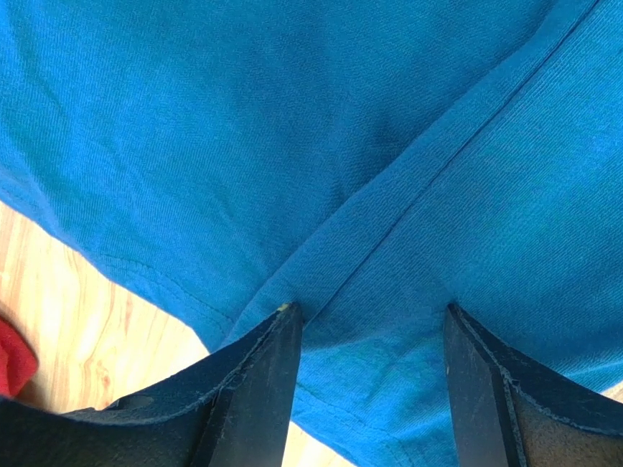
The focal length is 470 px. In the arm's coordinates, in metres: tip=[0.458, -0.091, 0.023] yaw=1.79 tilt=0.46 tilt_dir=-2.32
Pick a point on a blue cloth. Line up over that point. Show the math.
Blue cloth: pixel (538, 158)
Spot straight below the gripper: (373, 318)
Error right in the image: about 0.042 m
Error up in the image: about 0.054 m
Image right, in the arm's axes = (cos(yaw), sin(yaw)) = (cos(1.79), sin(1.79)) = (-0.217, 0.976)
Image up, in the arm's axes = (-sin(yaw), cos(yaw)) = (-0.976, -0.217)
Move = error right * image right + error up * image up = 0.042 * (-0.217, 0.976) + 0.054 * (-0.976, -0.217) = (-0.062, 0.029) m
Target = tip + move = (0.458, -0.091) + (-0.062, 0.029) = (0.396, -0.062) m
Distance to move = sqrt((-0.062)^2 + 0.029^2) = 0.068 m
Lined up already (within 0.02 m)? 0.068 >= 0.02, so no
